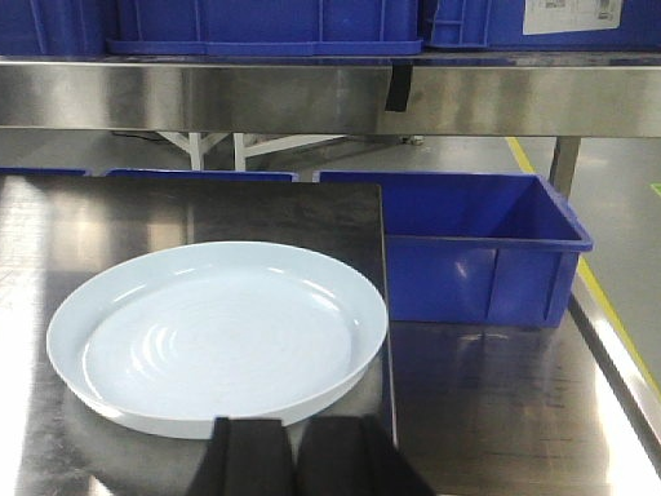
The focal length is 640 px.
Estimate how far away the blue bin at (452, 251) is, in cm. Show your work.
Actual span ≈ 25.5 cm
Edges: (451, 321), (454, 173)
Span in the image = √((454 - 451)² + (321 - 173)²) = 148 px
Distance from the camera = focal length · actual span / span in the image = 640 · 25.5 / 148 = 110.3 cm
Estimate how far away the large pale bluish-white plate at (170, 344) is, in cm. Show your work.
Actual span ≈ 17.6 cm
Edges: (53, 364), (384, 310)
Span in the image = √((384 - 53)² + (364 - 310)²) = 335 px
Distance from the camera = focal length · actual span / span in the image = 640 · 17.6 / 335 = 33.6 cm
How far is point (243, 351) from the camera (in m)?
0.35
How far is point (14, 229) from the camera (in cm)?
51.1
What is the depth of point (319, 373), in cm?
33.4
